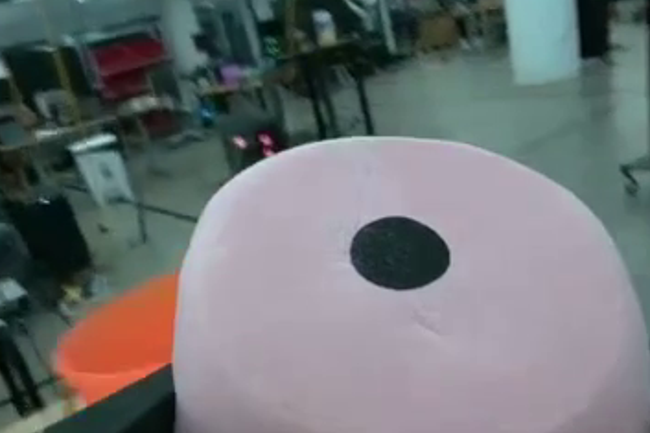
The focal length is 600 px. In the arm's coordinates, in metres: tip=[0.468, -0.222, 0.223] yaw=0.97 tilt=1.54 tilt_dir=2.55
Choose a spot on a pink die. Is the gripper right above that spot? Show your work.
Pink die: at (415, 432)
Spot straight below the gripper: (410, 386)
Offset right in the image ≈ 0.000 m
Offset up in the image ≈ -0.032 m
Image right, in the arm's axes = (cos(yaw), sin(yaw)) = (cos(0.97), sin(0.97)) = (0.565, 0.825)
Image up, in the arm's axes = (-sin(yaw), cos(yaw)) = (-0.825, 0.565)
Move = offset right × image right + offset up × image up = 0.000 × (0.565, 0.825) + (-0.032) × (-0.825, 0.565) = (0.026, -0.018) m
New position = tip + move = (0.468, -0.222) + (0.026, -0.018) = (0.494, -0.240) m
Distance to move = √(0.026² + (-0.018)²) = 0.032 m
Lined up (within 0.02 m)? 0.032 ≥ 0.02, so no
